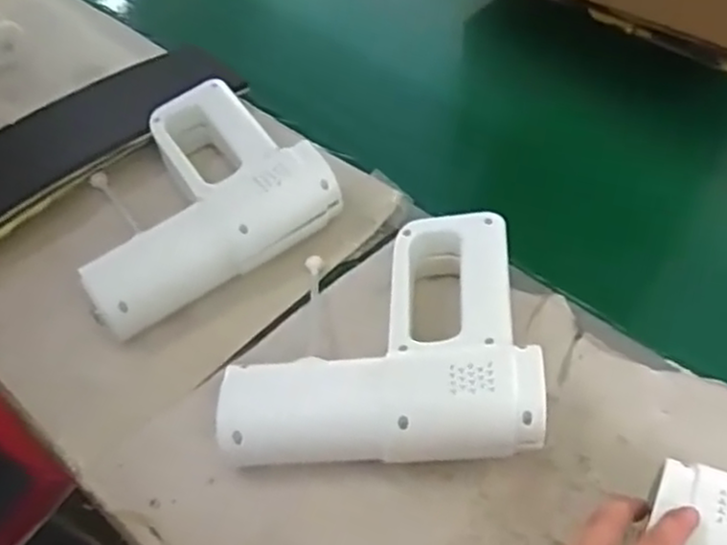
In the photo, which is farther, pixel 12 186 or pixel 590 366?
pixel 12 186

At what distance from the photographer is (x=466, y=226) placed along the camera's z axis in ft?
1.82

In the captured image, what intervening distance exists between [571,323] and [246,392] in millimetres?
249

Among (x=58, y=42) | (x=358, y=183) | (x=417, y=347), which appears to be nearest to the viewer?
(x=417, y=347)

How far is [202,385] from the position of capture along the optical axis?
1.811 ft

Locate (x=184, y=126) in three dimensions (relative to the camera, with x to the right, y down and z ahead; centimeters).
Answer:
(-16.8, -13.7, 69.4)

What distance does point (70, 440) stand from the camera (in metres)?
0.54

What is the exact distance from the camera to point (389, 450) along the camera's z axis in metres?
0.46

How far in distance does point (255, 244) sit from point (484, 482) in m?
0.25

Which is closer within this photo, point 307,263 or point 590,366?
point 590,366

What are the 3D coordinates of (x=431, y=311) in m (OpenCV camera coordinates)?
(0.055, 0.032, 0.589)

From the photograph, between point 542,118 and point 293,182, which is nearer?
point 293,182

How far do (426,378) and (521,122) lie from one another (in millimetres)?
545

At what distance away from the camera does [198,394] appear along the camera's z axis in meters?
0.55

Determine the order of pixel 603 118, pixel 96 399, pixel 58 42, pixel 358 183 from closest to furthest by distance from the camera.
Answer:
1. pixel 96 399
2. pixel 358 183
3. pixel 58 42
4. pixel 603 118

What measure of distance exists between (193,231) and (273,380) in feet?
0.48

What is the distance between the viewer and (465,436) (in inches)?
18.11

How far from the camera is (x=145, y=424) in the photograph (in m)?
0.53

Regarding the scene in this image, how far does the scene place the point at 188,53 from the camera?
0.79 metres

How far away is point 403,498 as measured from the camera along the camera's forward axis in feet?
1.56

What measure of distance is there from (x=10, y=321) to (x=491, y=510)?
1.294 ft

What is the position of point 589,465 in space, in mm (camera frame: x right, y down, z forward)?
(154, 131, 494)

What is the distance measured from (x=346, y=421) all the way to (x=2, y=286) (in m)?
0.34
